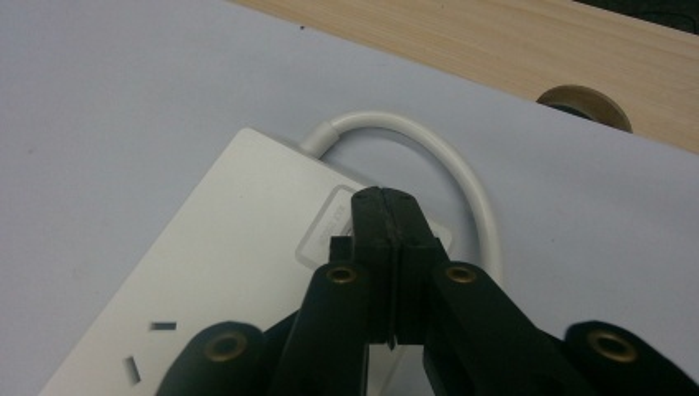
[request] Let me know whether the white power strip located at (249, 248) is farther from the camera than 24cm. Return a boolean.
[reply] False
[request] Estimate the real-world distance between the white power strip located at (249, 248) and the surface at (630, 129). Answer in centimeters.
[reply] They're about 19.0cm apart.
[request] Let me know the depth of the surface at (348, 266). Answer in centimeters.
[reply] Looks like 7.4cm.
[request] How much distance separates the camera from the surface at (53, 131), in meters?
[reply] That's 0.160m.
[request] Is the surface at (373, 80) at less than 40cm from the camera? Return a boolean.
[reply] True
